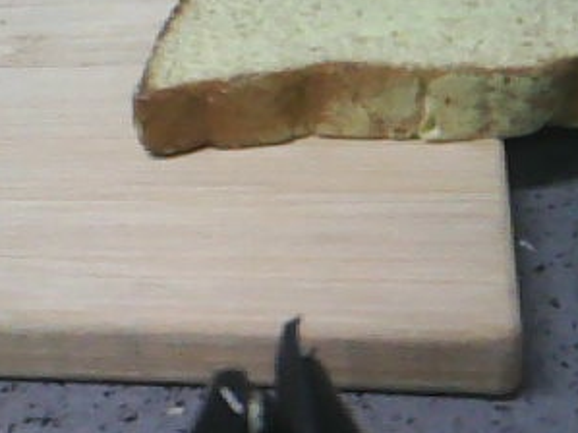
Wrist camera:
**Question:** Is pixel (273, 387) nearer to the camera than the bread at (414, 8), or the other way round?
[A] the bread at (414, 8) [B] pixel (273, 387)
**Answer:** B

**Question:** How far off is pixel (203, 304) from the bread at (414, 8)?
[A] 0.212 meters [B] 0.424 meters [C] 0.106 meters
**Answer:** C

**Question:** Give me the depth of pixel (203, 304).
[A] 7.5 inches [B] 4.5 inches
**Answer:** A

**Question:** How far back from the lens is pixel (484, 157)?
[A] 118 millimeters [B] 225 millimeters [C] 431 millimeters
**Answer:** B

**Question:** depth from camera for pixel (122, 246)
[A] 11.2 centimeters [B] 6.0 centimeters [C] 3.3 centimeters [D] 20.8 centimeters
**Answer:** D

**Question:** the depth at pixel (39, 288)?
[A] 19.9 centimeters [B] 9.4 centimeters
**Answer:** A

